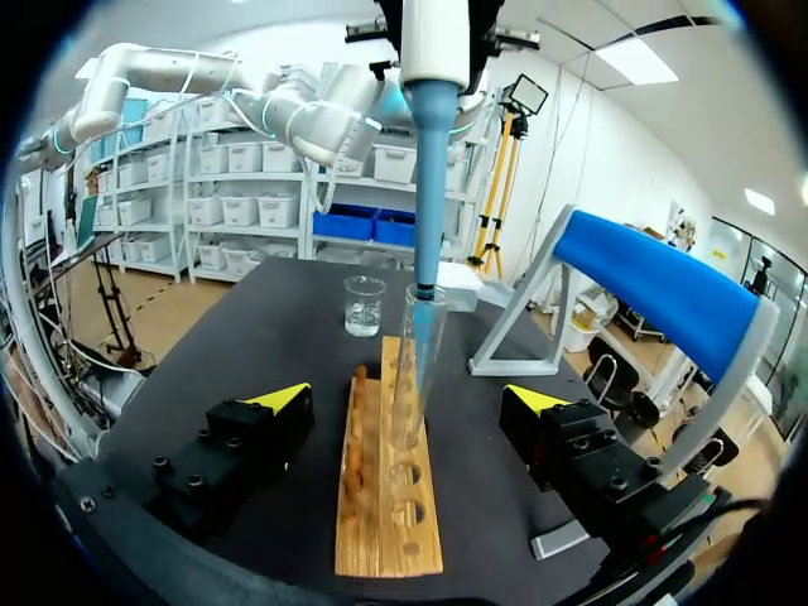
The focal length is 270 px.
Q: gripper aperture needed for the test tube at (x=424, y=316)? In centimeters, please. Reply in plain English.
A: Edge to edge, the test tube at (x=424, y=316) spans 2.0 centimeters.
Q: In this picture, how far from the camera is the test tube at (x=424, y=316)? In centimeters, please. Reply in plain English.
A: The camera is separated from the test tube at (x=424, y=316) by 12.2 centimeters.
